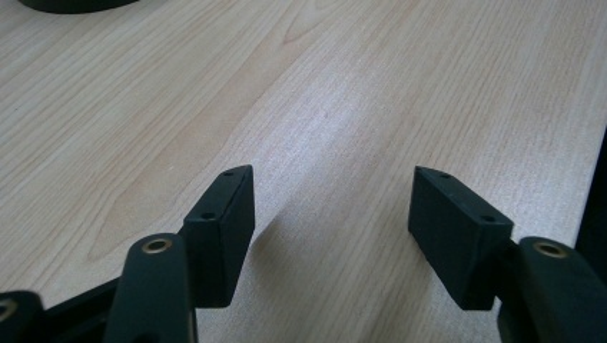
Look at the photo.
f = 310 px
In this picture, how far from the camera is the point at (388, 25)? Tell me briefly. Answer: In camera coordinates, the point at (388, 25) has a depth of 15.6 cm.
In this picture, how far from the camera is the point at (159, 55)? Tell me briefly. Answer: In camera coordinates, the point at (159, 55) has a depth of 16.1 cm.
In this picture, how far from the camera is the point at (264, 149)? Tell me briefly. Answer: In camera coordinates, the point at (264, 149) has a depth of 12.6 cm.
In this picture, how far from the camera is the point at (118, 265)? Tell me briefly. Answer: In camera coordinates, the point at (118, 265) has a depth of 10.9 cm.
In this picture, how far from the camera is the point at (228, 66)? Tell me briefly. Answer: In camera coordinates, the point at (228, 66) has a depth of 15.2 cm.
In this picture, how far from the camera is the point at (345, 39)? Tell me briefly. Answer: In camera coordinates, the point at (345, 39) has a depth of 15.4 cm.
